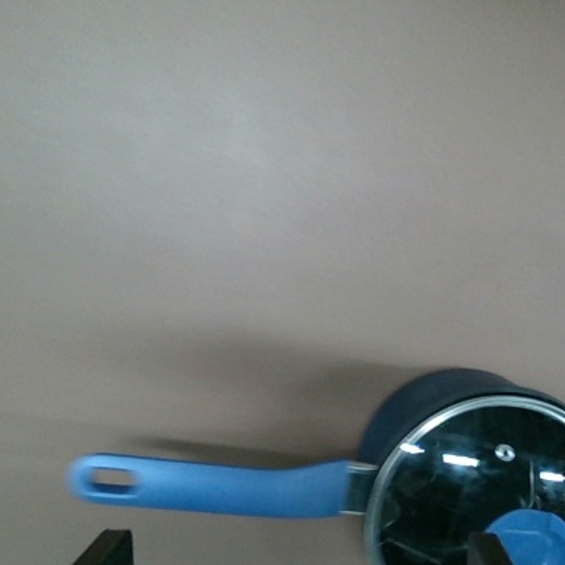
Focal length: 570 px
- Because of the knob, which side of the frame is the risky lane, left or right?
1) right 2) left
- 1
- Would turning the camera right reduce the error in centring the knob?
1) yes 2) no
- 1
